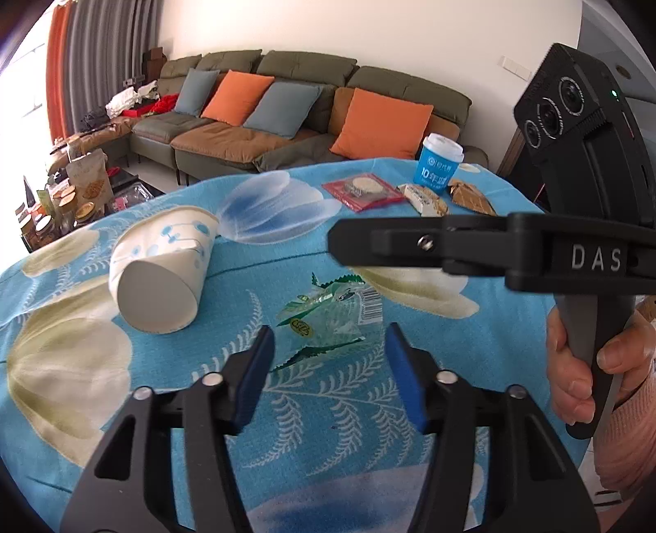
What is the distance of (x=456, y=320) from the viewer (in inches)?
6.86

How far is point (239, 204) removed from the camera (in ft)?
0.715

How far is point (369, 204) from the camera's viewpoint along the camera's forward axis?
253 mm

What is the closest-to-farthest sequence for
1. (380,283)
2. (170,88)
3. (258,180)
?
(380,283)
(258,180)
(170,88)

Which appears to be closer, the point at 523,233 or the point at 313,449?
the point at 523,233

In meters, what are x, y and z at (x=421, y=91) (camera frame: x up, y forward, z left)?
(0.943, 1.066, -0.495)

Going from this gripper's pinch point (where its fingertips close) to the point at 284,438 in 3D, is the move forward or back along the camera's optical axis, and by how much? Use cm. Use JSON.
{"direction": "back", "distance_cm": 2.8}

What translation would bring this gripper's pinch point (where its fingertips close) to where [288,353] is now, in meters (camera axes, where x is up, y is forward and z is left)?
(-0.015, 0.005, 0.023)

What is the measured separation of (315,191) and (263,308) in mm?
153

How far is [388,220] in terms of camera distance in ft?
0.281

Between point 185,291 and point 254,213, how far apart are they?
114mm

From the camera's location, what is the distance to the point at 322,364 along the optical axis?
5.33 inches

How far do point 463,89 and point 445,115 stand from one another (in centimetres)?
32.1

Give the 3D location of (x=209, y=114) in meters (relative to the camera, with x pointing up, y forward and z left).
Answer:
(1.027, 1.351, 0.822)

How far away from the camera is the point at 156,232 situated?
0.447ft

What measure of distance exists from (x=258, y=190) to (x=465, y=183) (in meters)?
0.325

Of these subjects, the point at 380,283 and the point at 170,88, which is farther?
the point at 170,88

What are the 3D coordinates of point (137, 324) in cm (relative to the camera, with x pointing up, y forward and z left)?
(-3.3, 11.1, 11.0)

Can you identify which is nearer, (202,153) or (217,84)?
(202,153)

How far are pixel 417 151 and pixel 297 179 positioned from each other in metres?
0.986

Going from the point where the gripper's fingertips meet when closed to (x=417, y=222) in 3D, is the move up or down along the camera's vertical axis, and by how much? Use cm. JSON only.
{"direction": "up", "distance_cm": 4.9}

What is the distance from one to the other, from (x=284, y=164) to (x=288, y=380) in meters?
1.005

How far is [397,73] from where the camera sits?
3.592 ft

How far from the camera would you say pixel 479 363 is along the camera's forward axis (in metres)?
0.149

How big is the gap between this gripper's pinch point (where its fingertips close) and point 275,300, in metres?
0.046

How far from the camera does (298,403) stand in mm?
117

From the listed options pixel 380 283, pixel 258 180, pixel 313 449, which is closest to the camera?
pixel 313 449
